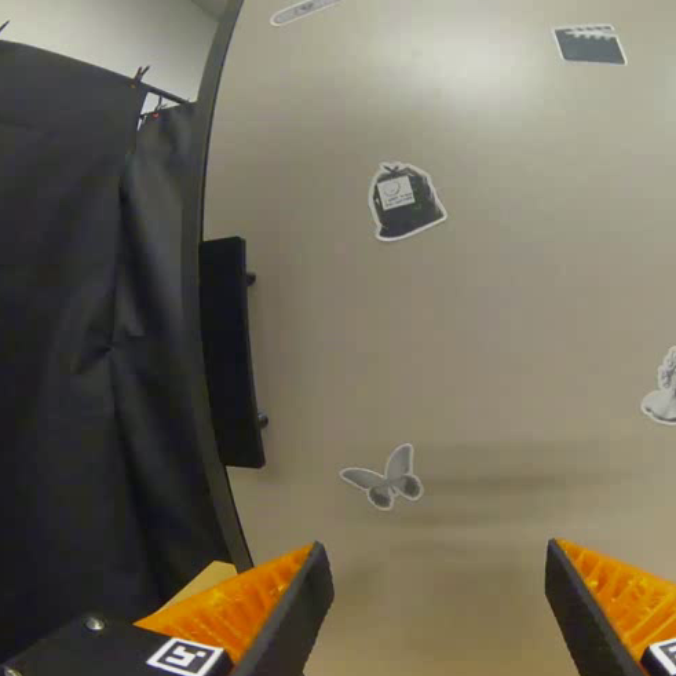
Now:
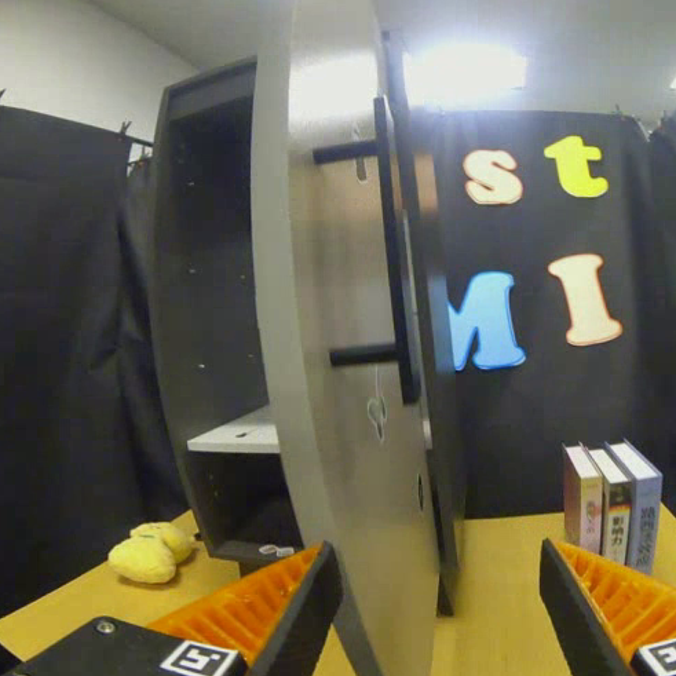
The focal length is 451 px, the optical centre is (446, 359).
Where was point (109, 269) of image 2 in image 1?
[108, 240]
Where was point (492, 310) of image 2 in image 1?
hidden
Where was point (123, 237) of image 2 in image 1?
[125, 207]
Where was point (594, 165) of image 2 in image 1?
out of view
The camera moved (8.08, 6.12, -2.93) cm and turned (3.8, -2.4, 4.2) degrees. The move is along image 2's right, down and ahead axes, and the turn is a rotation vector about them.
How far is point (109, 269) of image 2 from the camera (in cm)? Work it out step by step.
Match in image 1: (108, 240)
Lens distortion: too large to triangulate
Estimated depth ≈ 101.2 cm
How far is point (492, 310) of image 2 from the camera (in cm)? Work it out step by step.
Match in image 1: hidden, so can't triangulate
Estimated depth ≈ 123.9 cm
